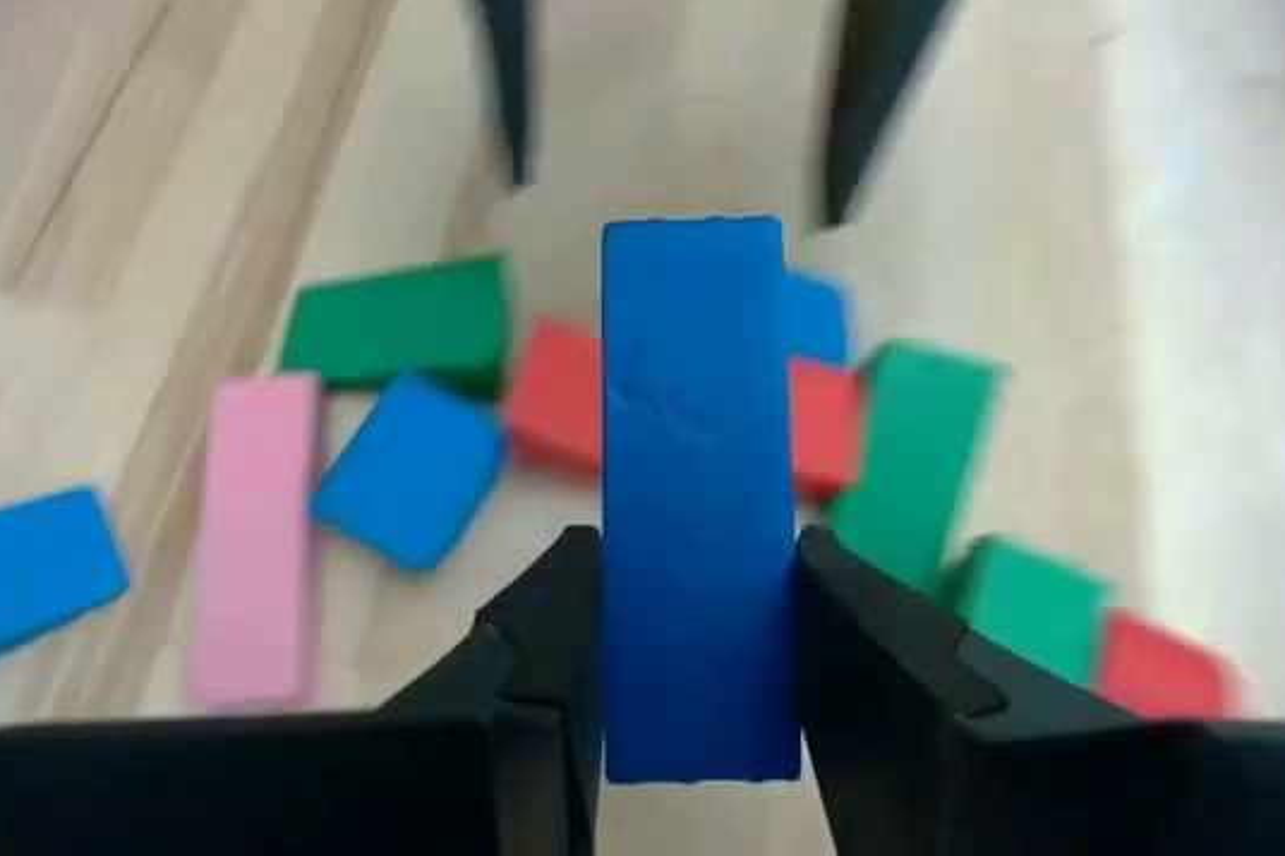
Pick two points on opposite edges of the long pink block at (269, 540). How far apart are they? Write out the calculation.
True size ≈ 2.4 cm
Edges: (199, 537), (309, 543)
Size in pixels = √((309 − 199)² + (543 − 537)²) = 110 px
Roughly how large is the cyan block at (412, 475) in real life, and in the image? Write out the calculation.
True size ≈ 3.9 cm
Edges: (367, 545), (463, 398)
Size in pixels = √((463 − 367)² + (545 − 398)²) = 176 px
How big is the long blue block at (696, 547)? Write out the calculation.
True size ≈ 7.2 cm
Edges: (688, 222), (703, 778)
Size in pixels = √((703 − 688)² + (778 − 222)²) = 556 px
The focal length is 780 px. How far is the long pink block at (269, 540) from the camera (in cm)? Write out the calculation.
Distance = focal length × true size ÷ size in pixels = 780 × 2.4 ÷ 110 = 17.0 cm
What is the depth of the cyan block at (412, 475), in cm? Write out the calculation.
Distance = focal length × true size ÷ size in pixels = 780 × 3.9 ÷ 176 = 17.3 cm
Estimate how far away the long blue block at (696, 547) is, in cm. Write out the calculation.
Distance = focal length × true size ÷ size in pixels = 780 × 7.2 ÷ 556 = 10.1 cm
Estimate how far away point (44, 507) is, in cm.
18.4
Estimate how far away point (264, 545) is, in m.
0.175
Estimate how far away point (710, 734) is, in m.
0.097
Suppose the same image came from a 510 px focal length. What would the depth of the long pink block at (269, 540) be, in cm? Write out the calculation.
Distance = focal length × true size ÷ size in pixels = 510 × 2.4 ÷ 110 = 11.1 cm
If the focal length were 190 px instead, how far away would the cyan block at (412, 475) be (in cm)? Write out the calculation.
Distance = focal length × true size ÷ size in pixels = 190 × 3.9 ÷ 176 = 4.2 cm
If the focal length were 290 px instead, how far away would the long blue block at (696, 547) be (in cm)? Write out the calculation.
Distance = focal length × true size ÷ size in pixels = 290 × 7.2 ÷ 556 = 3.8 cm
